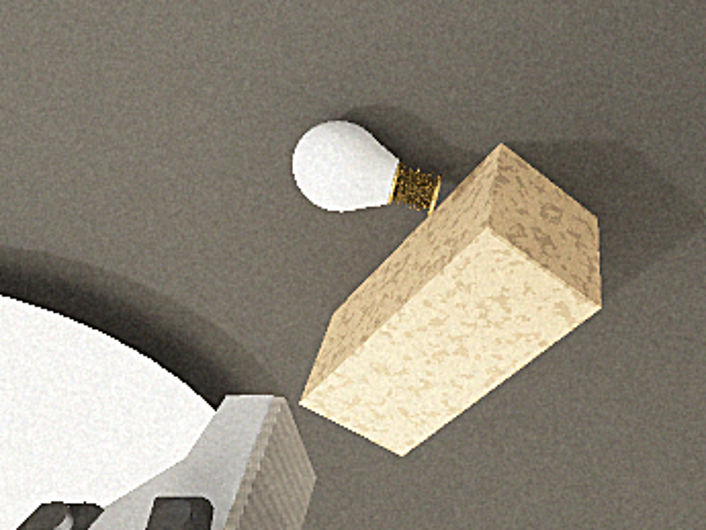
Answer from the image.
depth from camera for the box near (459, 305)
[a] 11 cm
[b] 20 cm
[c] 6 cm
b
Checking: how far is the bulb near (357, 170) from my camera right now?
[a] 21 cm
[b] 30 cm
[c] 44 cm
a
At what distance from the camera does the spot at (170, 138) appear?
[a] 12 cm
[b] 25 cm
[c] 51 cm
[d] 105 cm
b
From this vantage point, how far off is the spot at (136, 447)?
[a] 24 cm
[b] 37 cm
b
How far are the spot at (598, 426) and the box near (459, 305) from each other?
[a] 13 cm
[b] 5 cm
[c] 3 cm
[d] 8 cm
a
Between the spot at (598, 426) and the spot at (316, 465), what's closest to the camera?
[a] the spot at (316, 465)
[b] the spot at (598, 426)
b
dist the bulb near (357, 170) to the spot at (170, 138)?
[a] 14 cm
[b] 4 cm
[c] 27 cm
[d] 7 cm
d
